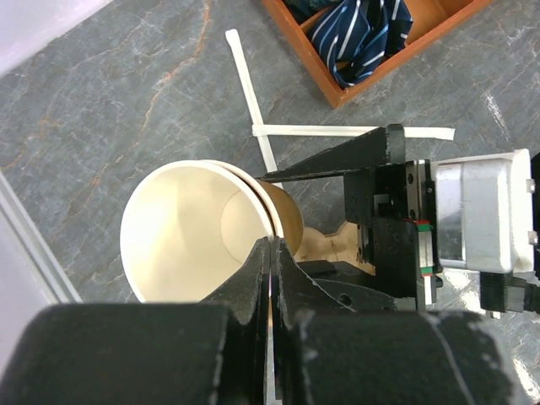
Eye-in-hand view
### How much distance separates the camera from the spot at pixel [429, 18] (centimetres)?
~38.6 centimetres.

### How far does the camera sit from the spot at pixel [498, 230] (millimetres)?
~115 millimetres.

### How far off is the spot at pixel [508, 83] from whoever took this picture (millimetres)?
~390 millimetres.

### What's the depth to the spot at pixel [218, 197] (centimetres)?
~19.6 centimetres.

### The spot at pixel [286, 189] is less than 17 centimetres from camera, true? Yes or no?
No.

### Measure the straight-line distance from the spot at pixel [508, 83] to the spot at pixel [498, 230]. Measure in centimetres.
~37.2 centimetres.

